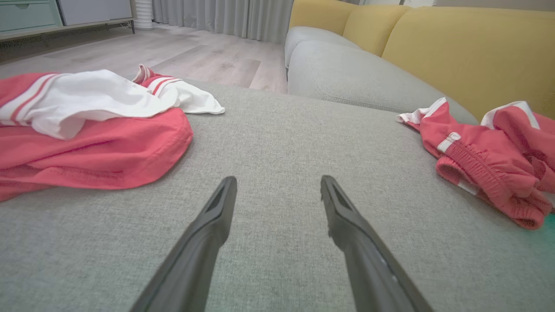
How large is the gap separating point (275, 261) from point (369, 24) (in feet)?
6.966

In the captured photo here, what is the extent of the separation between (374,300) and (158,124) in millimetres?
205

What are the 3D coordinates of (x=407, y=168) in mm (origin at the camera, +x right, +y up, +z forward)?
(148, -3, 241)

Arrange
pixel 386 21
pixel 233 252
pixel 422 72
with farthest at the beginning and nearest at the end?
1. pixel 386 21
2. pixel 422 72
3. pixel 233 252

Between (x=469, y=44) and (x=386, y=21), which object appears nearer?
(x=469, y=44)

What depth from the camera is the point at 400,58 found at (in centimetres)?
122.2

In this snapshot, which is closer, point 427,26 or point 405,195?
point 405,195

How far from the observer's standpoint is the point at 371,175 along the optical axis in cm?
22.2

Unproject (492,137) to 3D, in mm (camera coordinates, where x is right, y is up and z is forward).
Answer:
(236, 32, 223)

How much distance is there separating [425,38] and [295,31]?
125.1cm

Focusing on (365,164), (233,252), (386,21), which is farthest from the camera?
(386,21)

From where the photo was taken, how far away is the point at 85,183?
0.155 metres

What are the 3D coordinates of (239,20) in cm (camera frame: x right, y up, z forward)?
(-58.2, 218.7, 313.8)

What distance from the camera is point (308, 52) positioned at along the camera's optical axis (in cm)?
104.4

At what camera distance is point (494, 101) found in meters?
0.646

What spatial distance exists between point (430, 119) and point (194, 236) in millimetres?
358

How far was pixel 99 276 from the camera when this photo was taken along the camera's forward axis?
4.76 inches

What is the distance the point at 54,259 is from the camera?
12.2cm

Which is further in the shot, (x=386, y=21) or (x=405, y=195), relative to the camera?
(x=386, y=21)

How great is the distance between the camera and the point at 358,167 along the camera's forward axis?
0.752ft

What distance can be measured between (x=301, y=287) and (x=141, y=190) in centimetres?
14.1

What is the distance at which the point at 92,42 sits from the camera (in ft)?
5.886

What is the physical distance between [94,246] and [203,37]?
3291 millimetres
